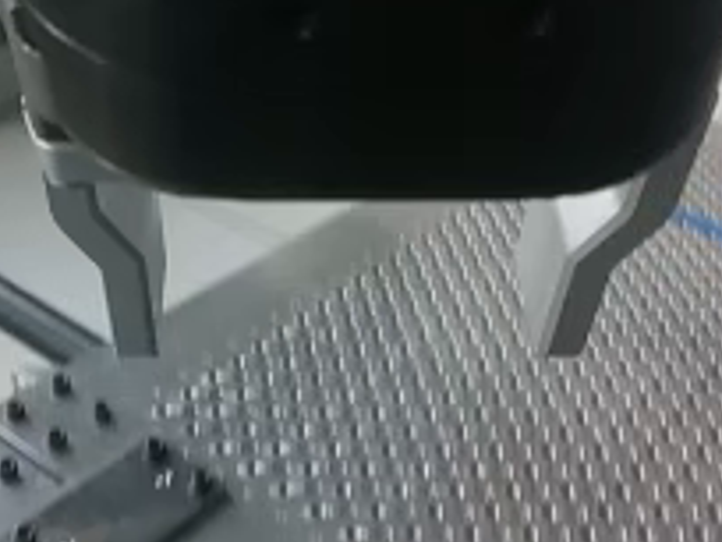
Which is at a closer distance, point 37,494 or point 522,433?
point 37,494

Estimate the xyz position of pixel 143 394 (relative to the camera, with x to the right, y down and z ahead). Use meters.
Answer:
(-0.113, 0.064, 0.550)

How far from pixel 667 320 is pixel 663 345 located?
0.030 meters

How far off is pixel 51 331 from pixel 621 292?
363 millimetres

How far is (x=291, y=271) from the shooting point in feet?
2.217

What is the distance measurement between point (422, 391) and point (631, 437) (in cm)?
11.2

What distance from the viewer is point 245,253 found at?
200.6 cm

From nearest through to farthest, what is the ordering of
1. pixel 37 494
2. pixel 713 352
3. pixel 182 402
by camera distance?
pixel 37 494, pixel 182 402, pixel 713 352

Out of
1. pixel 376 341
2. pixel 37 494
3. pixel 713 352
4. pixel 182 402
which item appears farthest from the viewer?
pixel 713 352

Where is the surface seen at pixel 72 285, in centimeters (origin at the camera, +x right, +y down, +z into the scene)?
(-50.7, 2.5, 185.6)

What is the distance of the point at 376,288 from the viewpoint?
673 mm

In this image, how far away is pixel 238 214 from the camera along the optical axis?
6.876 feet

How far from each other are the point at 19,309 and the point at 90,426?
0.504 feet

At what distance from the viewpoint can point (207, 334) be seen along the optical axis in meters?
0.603

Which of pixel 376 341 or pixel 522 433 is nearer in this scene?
pixel 522 433

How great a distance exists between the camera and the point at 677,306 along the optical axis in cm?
71.1

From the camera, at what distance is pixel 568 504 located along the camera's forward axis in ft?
1.749

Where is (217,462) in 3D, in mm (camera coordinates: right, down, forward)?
(-69, 93, 516)

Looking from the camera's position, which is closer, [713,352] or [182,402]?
[182,402]

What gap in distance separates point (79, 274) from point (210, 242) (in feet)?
0.865

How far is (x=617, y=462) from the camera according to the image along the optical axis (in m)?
0.566

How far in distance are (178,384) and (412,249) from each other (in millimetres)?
219

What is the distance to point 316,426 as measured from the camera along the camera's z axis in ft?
1.808
